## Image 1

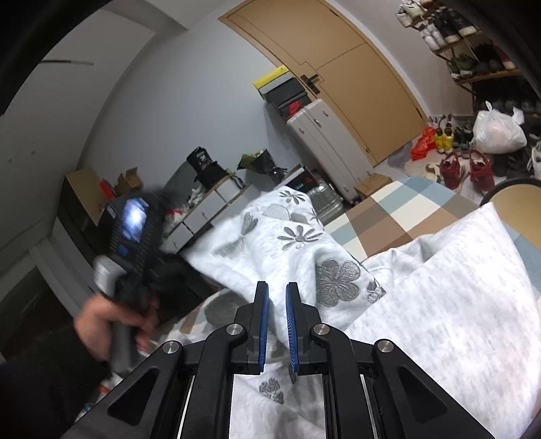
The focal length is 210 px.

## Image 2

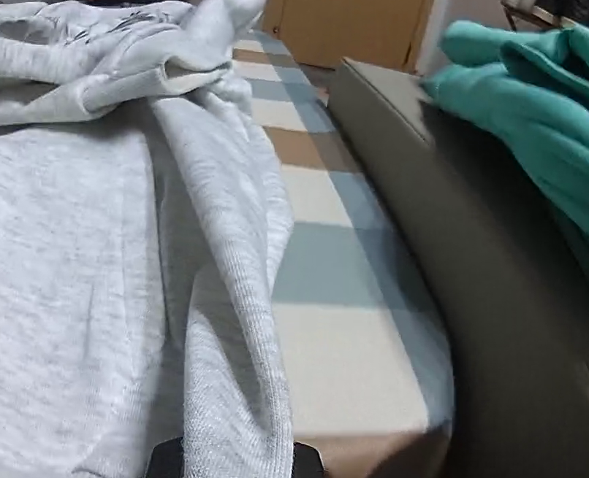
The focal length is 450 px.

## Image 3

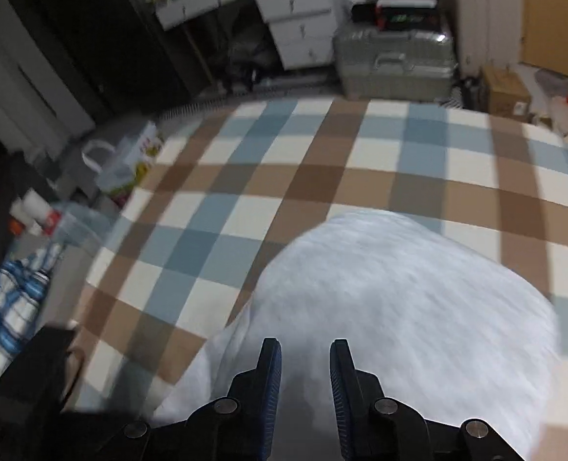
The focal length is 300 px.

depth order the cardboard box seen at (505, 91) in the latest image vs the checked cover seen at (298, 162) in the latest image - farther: The cardboard box
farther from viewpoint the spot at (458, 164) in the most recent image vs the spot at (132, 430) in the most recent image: The spot at (458, 164) in the most recent image
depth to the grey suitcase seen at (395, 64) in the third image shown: 84.8 centimeters
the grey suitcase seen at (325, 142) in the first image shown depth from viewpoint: 110.5 centimeters
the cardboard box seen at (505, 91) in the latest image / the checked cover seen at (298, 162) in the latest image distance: 84.2 centimeters
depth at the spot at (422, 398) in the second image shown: 14.8 centimeters
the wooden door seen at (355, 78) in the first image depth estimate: 129.1 centimeters
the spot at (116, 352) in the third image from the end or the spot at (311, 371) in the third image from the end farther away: The spot at (116, 352) in the third image from the end
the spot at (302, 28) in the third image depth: 104.6 centimeters
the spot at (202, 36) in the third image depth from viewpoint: 137.8 centimeters
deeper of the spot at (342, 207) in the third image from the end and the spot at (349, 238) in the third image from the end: The spot at (342, 207) in the third image from the end
